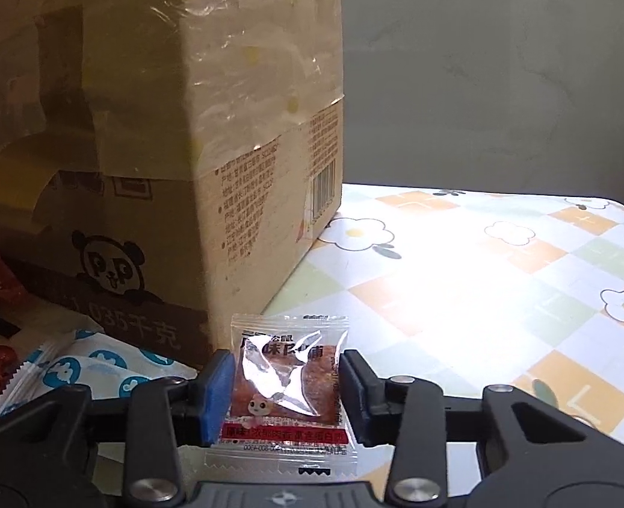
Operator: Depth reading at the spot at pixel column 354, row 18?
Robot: Close to 126.2 centimeters.
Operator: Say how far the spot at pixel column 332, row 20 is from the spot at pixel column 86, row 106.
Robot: Looks like 18.0 centimeters.
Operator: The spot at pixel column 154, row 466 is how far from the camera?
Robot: 6.2 centimeters from the camera.
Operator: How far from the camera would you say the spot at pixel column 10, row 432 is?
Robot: Its depth is about 6.5 centimeters.
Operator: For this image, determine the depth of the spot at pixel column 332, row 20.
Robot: Estimated at 26.9 centimeters.
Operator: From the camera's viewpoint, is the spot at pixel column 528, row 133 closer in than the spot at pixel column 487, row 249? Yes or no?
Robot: No
